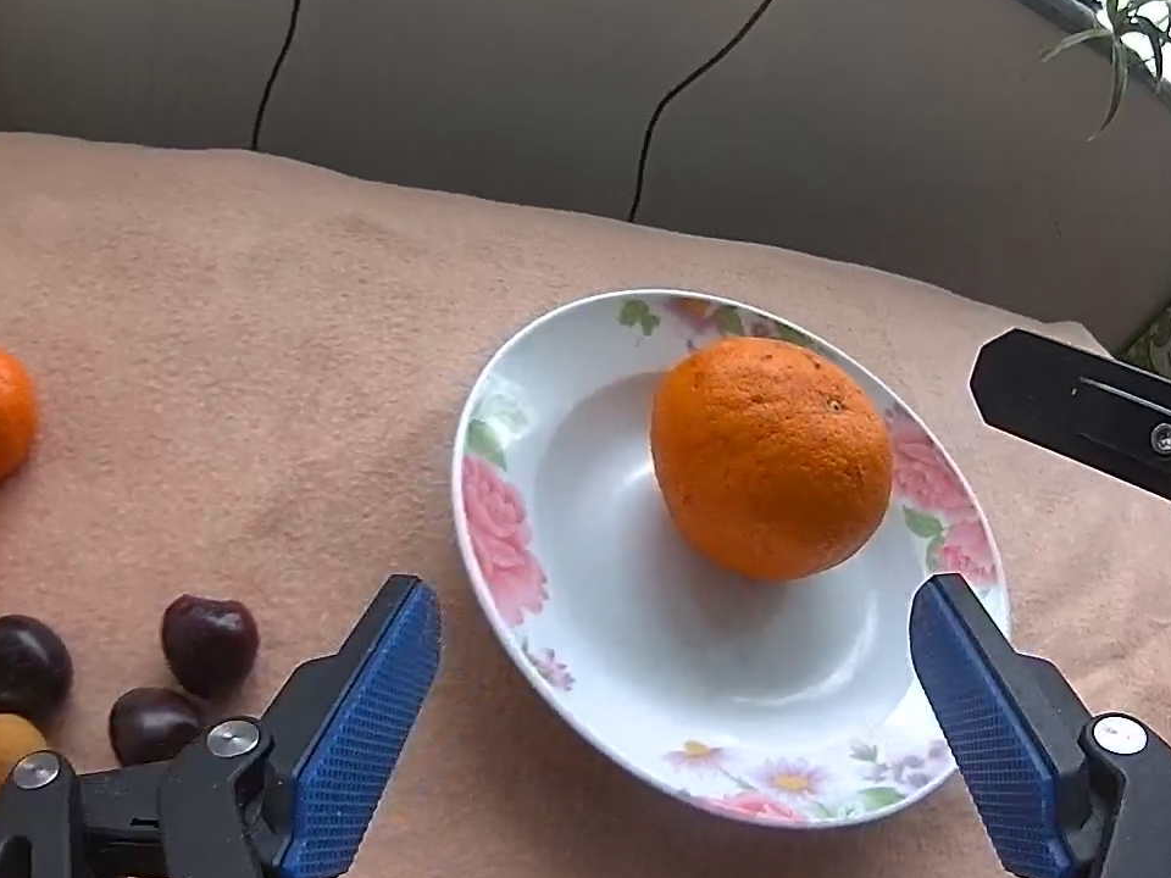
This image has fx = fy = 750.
The large orange at (767, 446) is the target. Which way does the small dark fruit at (205, 633) have to move in the image to reach it, right or left?
Answer: Right.
Is a finger opening of 20 cm wide enough for the large orange at (767, 446)?
Answer: Yes.
To reach the small dark fruit at (205, 633), which way would the floral plate at (754, 700) need to slide across the image, right or left?
Answer: Left.
Image-space vertical direction needed to move the small dark fruit at (205, 633) onto the large orange at (767, 446): up or down?
Answer: Up.
